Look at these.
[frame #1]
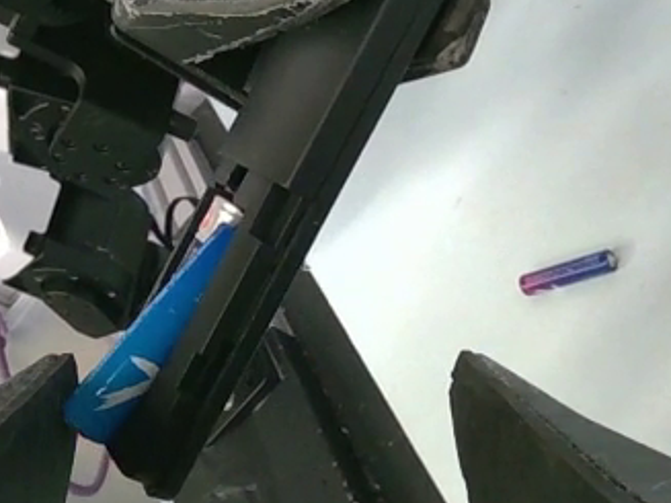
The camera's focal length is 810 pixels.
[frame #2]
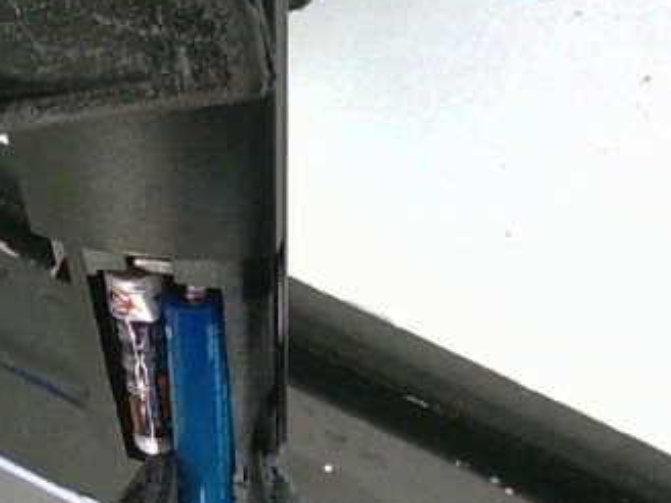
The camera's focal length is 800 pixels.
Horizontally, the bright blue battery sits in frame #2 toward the left.
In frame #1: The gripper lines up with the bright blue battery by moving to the left.
